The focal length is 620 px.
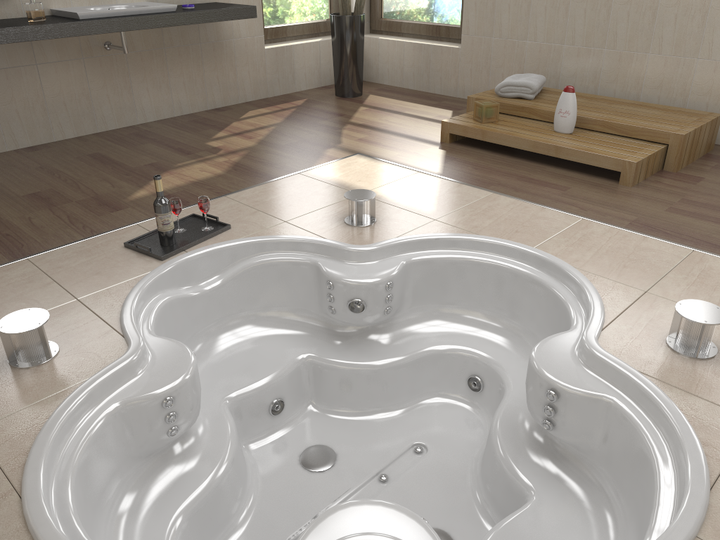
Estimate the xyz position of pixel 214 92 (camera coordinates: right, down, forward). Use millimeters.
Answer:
(-1158, -1409, 4948)

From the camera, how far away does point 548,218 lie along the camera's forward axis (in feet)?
9.70

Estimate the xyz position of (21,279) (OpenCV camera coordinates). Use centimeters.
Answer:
(-134, 4, 246)

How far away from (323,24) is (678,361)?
474 centimetres

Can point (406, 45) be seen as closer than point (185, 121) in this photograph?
No

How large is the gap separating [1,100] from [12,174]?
2.03 feet

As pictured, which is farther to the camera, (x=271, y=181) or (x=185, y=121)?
(x=185, y=121)

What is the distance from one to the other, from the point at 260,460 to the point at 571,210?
6.08 ft

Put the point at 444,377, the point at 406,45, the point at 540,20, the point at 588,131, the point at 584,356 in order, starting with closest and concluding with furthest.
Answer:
the point at 584,356, the point at 444,377, the point at 588,131, the point at 540,20, the point at 406,45

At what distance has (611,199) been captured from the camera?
316 cm

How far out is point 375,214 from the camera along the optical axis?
296cm

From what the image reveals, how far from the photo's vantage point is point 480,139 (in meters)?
3.88

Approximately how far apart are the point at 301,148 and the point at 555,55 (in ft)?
6.69

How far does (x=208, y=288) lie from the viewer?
8.71 feet

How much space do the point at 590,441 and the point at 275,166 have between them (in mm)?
2410

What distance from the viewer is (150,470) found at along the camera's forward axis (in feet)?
6.62

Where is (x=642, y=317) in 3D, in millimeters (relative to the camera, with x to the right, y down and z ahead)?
(983, 165, 2171)

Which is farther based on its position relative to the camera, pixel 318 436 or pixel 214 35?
pixel 214 35

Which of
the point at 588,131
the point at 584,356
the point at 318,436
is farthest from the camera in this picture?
the point at 588,131

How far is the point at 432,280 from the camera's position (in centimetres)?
277

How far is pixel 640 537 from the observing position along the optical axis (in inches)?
66.2

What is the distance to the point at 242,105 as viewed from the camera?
5.08 m

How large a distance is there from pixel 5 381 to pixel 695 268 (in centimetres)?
251
